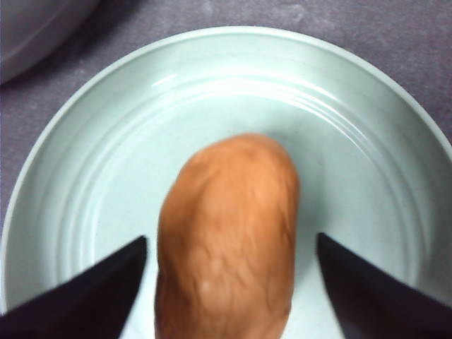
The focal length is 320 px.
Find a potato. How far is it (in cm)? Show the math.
Pixel: (228, 220)
Edges: (158, 233), (295, 241)
Size in the image = sqrt((295 - 158)^2 + (241 - 233)^2) = 137 px
Real size ≈ 4.6 cm
Depth = focal length * real size / size in the image = 320 * 4.6 / 137 = 10.7 cm
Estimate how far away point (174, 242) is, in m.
0.102
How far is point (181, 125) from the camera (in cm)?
16.3
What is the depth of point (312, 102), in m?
0.152
